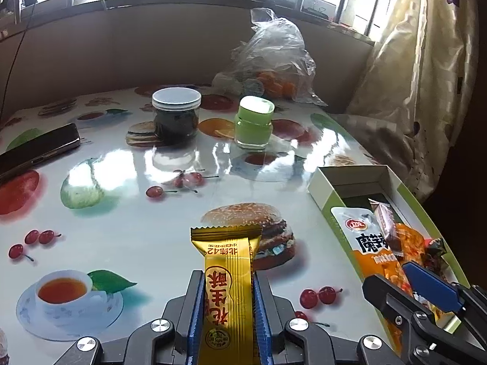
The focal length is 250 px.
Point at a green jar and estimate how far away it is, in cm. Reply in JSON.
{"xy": [253, 120], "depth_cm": 30.7}
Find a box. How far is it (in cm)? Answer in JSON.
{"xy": [350, 185], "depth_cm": 31.0}
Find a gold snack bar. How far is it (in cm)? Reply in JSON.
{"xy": [228, 352], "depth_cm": 9.4}
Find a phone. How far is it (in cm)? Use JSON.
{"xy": [60, 140], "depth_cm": 29.6}
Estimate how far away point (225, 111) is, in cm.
41.7
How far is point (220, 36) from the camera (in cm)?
45.9
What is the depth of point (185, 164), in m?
0.301
